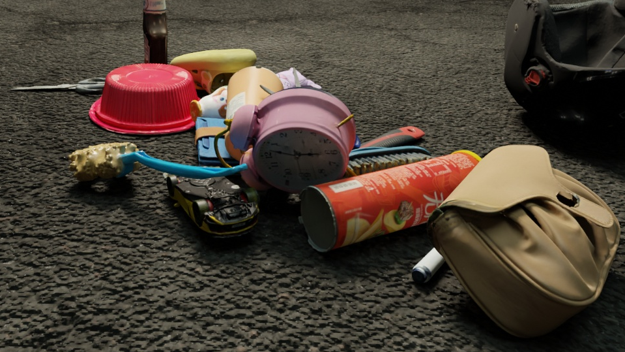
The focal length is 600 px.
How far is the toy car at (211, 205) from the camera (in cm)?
66.8
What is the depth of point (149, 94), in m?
0.909
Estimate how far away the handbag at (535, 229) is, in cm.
55.8
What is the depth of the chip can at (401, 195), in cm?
64.9
